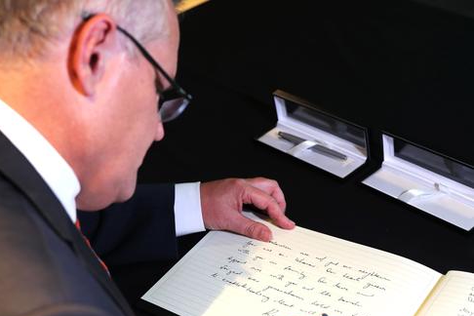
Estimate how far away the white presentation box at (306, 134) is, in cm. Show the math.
Edges: (276, 118), (367, 159)
Physical size ≈ 20.2 cm
Size in the image = √((367 − 276)² + (159 − 118)²) = 100 px
Focal length ≈ 690 px
Distance = focal length × physical size ÷ size in the image = 690 × 20.2 ÷ 100 = 139.4 cm
